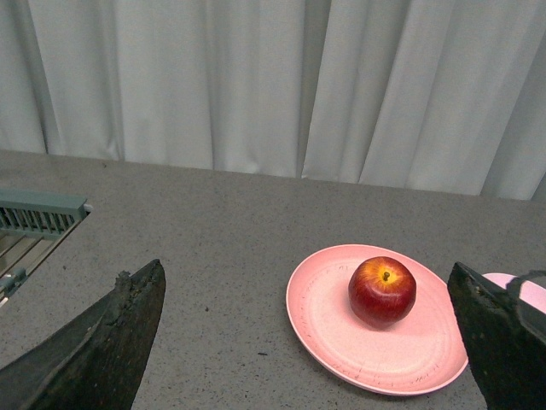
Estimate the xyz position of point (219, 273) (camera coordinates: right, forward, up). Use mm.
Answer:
(-77, 496, -92)

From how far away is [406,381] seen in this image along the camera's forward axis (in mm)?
369

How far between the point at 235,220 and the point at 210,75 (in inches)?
11.49

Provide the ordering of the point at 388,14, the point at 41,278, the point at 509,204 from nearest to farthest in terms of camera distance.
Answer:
the point at 41,278
the point at 388,14
the point at 509,204

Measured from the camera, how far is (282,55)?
618 mm

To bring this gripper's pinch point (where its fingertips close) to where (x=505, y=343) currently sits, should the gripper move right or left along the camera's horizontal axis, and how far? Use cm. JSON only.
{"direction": "right", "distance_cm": 4.3}

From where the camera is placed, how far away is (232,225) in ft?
1.962

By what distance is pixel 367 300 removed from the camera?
0.393 meters

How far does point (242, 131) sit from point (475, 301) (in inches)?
26.17

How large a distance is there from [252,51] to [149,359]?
1.734 feet

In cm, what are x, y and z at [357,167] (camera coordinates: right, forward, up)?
(18.0, 72.8, 9.1)

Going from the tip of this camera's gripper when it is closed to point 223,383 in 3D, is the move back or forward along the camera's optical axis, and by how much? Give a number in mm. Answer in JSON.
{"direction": "forward", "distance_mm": 258}

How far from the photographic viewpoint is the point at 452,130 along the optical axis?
660 millimetres

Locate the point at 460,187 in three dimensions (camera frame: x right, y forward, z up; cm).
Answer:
(40.7, 73.4, 5.0)

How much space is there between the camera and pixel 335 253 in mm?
507

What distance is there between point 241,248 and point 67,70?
20.12 inches

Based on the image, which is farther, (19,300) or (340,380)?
(19,300)

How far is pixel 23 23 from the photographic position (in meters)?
0.655

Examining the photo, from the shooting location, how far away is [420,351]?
0.400 meters

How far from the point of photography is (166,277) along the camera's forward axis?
0.486m

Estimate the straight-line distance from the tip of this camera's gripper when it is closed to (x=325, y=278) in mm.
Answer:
395

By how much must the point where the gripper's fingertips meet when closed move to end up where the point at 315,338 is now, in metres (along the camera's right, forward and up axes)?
(0.041, 0.302, -0.134)

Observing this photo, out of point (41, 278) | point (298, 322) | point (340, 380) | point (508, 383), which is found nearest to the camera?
point (508, 383)

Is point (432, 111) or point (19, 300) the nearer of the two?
point (19, 300)

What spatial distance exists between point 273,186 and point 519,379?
2.134 ft

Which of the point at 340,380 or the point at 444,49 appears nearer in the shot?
the point at 340,380

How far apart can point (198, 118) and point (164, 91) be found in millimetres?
83
